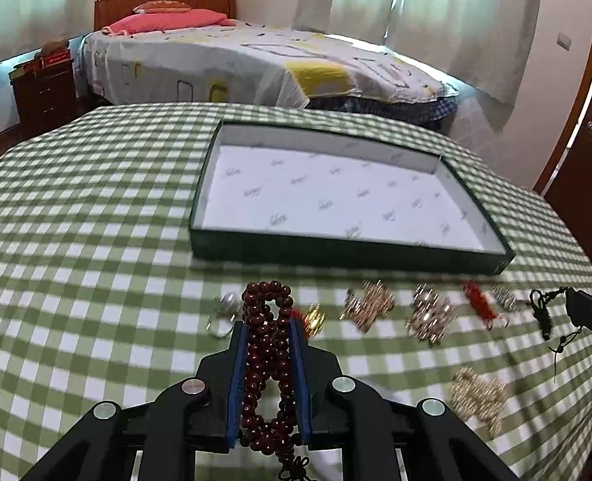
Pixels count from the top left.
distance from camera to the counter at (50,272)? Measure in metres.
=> Approximately 0.181 m.
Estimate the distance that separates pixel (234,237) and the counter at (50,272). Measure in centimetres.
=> Approximately 16.5 cm.
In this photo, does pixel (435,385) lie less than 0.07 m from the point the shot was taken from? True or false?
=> False.
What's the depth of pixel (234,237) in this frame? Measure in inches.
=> Approximately 8.1 in.
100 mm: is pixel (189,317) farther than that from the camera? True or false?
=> True.
